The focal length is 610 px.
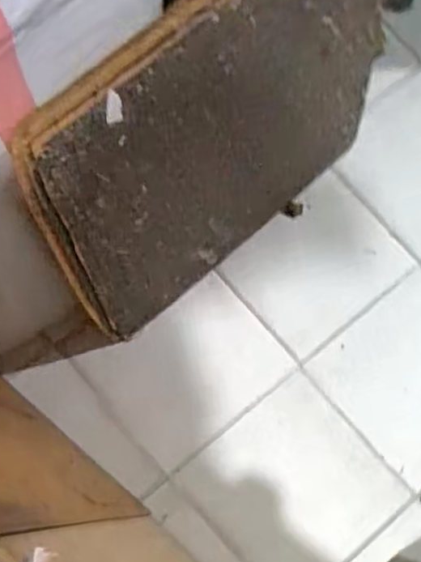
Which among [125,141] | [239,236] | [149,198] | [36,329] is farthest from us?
[239,236]

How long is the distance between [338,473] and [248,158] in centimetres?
69.8

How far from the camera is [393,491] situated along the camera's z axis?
1.30 metres

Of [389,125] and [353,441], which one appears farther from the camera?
[389,125]

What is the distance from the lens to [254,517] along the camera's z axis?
1.27 metres

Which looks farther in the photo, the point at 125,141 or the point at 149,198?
the point at 149,198

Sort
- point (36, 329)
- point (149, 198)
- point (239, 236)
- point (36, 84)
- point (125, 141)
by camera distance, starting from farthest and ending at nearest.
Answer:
1. point (239, 236)
2. point (36, 329)
3. point (149, 198)
4. point (125, 141)
5. point (36, 84)

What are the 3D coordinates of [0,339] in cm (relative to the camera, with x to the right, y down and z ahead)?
(-42.9, 13.1, 129.1)

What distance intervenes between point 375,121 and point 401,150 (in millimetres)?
102

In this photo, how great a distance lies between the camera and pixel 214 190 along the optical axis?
1.35 metres

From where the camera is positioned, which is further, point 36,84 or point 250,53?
point 250,53

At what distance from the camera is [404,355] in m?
1.44

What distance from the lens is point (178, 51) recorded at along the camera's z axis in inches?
40.23

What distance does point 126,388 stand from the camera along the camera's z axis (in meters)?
1.41

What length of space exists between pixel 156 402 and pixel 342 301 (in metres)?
0.51

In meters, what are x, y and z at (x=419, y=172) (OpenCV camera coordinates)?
(0.540, -0.257, 1.670)

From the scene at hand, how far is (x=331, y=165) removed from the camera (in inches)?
65.64

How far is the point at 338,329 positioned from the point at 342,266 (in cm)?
16.9

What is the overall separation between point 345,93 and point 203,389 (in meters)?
0.71

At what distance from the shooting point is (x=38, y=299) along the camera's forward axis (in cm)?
122.4

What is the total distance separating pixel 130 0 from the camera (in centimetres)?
94.0

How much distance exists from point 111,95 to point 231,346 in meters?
0.66

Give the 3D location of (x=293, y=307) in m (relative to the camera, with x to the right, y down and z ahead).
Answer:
(0.200, 0.073, 1.491)
